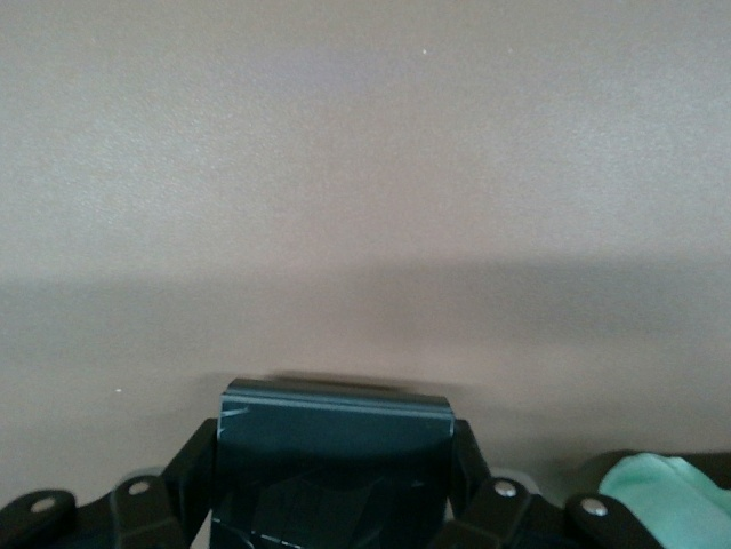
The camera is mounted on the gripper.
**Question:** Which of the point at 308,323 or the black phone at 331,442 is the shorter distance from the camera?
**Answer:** black phone at 331,442

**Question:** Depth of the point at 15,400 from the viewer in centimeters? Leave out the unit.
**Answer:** 16.1

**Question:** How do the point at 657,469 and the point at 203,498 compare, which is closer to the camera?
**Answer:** point at 203,498

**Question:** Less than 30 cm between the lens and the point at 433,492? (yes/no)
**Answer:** yes

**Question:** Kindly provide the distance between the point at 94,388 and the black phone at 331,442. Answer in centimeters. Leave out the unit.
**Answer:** 9.5

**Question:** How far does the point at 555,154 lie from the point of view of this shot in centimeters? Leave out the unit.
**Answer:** 15.0

